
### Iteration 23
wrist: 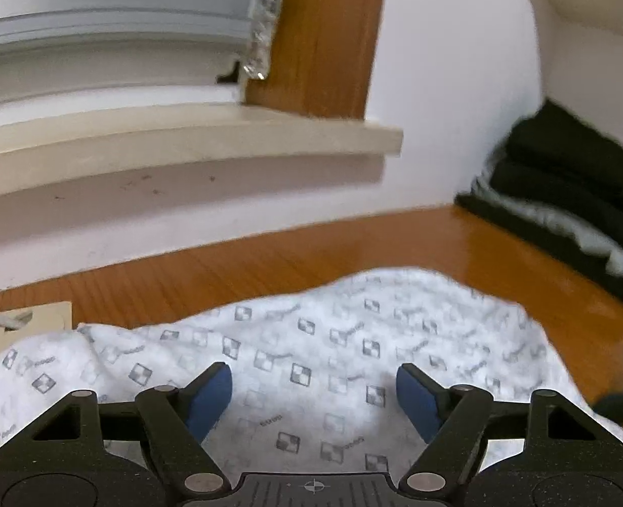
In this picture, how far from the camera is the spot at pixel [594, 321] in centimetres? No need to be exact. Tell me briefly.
It's about 31 cm away.
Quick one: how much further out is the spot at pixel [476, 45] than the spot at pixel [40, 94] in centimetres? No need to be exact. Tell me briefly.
I'd say 21 cm.
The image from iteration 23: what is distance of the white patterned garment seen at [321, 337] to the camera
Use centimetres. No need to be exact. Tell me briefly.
18 cm, roughly.
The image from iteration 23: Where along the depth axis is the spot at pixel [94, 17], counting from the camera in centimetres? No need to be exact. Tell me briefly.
Roughly 23 cm.

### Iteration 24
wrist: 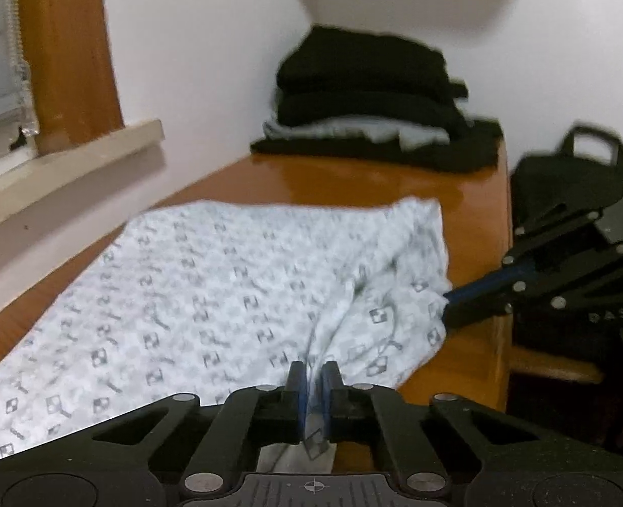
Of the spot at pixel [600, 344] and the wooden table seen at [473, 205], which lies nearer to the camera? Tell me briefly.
I'd say the wooden table seen at [473, 205].
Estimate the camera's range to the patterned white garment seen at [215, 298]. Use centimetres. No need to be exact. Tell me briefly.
It's about 24 cm away.

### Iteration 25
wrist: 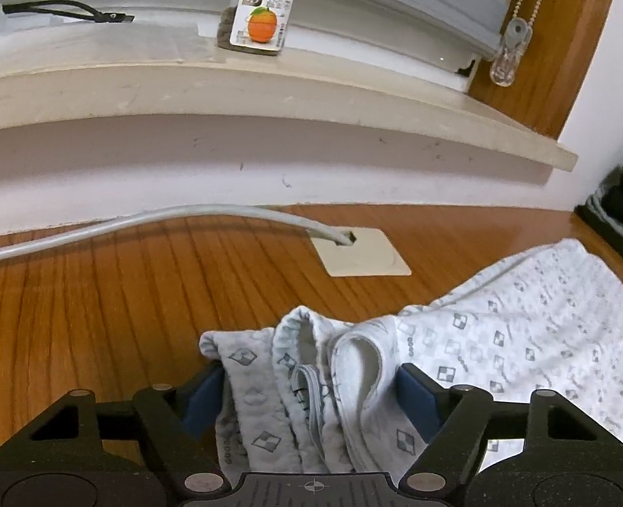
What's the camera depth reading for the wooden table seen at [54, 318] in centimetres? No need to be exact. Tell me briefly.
About 16 cm.
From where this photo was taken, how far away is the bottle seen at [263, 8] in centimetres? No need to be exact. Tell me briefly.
It's roughly 21 cm from the lens.
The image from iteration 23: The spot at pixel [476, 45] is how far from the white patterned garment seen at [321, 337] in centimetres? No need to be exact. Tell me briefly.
Best guess: 50 cm.
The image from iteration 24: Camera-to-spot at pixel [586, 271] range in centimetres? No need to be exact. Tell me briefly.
I'd estimate 14 cm.
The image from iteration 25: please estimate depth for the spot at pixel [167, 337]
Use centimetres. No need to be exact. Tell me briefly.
Roughly 17 cm from the viewpoint.
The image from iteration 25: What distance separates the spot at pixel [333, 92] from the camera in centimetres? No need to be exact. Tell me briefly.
Its depth is about 21 cm.
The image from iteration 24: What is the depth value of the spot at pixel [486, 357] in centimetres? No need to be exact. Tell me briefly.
20 cm, roughly.
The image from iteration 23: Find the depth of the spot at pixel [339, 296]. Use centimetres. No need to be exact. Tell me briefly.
Roughly 21 cm from the viewpoint.
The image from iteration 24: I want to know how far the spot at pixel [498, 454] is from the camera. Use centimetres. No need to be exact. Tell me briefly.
The spot at pixel [498, 454] sits about 6 cm away.
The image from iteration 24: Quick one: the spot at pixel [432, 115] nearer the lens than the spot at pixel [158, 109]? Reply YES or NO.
NO.
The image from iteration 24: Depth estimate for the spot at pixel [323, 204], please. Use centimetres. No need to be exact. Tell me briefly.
43 cm or so.
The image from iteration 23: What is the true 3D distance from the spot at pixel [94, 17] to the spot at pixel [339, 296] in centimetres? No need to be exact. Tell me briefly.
approx 30 cm
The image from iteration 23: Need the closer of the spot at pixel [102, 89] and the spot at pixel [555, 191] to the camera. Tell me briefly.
The spot at pixel [102, 89] is closest.
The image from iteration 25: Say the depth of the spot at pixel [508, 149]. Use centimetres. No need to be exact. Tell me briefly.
It's about 32 cm away.
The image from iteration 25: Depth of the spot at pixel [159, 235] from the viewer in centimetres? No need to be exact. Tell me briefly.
Close to 23 cm.
